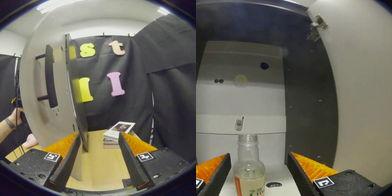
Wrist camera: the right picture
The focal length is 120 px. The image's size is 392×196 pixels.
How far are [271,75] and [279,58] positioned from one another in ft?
0.34

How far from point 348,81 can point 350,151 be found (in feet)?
0.47

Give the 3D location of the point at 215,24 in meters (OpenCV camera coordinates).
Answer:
(-0.248, -0.310, 0.257)

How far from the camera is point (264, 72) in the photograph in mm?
437

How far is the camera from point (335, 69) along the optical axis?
0.753 ft

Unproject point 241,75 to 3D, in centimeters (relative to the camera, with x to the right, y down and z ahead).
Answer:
(-19.2, -9.6, 39.0)

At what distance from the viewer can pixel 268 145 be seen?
38.3 centimetres

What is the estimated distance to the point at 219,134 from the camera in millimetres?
307

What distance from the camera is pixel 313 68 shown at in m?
0.29

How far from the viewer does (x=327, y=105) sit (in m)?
0.25

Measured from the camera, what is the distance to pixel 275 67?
1.527ft

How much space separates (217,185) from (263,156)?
348mm

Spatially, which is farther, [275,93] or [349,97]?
[275,93]

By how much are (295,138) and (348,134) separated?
0.678 ft

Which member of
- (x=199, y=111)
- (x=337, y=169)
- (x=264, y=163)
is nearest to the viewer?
(x=337, y=169)

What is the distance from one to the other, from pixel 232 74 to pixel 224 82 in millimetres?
46

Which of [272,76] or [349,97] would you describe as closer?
[349,97]

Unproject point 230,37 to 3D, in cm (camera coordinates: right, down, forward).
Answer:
(-24.4, -30.3, 37.4)

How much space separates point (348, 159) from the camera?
0.566 feet

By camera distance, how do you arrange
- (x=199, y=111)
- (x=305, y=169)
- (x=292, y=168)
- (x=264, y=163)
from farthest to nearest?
(x=264, y=163)
(x=199, y=111)
(x=292, y=168)
(x=305, y=169)

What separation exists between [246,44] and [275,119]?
383 mm

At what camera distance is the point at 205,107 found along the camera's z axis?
30.3 centimetres
